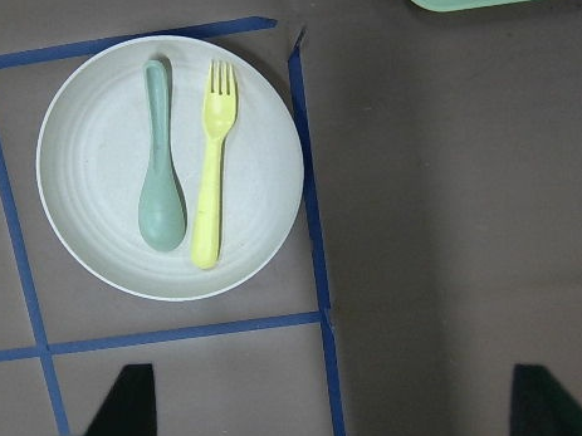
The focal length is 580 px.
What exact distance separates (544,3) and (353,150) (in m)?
0.175

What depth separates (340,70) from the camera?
43.4cm

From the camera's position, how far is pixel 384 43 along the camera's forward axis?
430 millimetres

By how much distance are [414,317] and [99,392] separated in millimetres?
269

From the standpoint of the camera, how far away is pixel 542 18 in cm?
42.8

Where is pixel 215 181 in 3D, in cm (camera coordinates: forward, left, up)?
(44.1, 5.7, 2.8)

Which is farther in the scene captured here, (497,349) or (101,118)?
(497,349)

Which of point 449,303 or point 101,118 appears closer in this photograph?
point 101,118

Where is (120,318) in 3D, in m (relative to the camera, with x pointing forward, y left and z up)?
(0.478, 0.140, -0.082)

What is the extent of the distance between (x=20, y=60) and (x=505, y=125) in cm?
37.0

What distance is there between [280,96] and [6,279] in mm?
265

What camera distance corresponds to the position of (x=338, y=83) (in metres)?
0.437

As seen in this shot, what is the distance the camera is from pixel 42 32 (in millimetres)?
422

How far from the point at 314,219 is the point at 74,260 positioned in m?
0.196

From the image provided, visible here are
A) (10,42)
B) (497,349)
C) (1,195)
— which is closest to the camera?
(10,42)

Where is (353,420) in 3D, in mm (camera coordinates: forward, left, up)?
(503, -53, -171)

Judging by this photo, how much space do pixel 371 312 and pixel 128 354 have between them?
20.3 cm

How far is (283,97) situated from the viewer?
0.439 metres

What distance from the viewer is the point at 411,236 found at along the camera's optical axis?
0.466m

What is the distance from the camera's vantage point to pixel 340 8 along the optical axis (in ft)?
1.389

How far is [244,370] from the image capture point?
0.490 metres

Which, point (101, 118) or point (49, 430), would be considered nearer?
point (101, 118)

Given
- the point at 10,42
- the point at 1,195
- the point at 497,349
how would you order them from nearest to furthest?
the point at 10,42 → the point at 1,195 → the point at 497,349
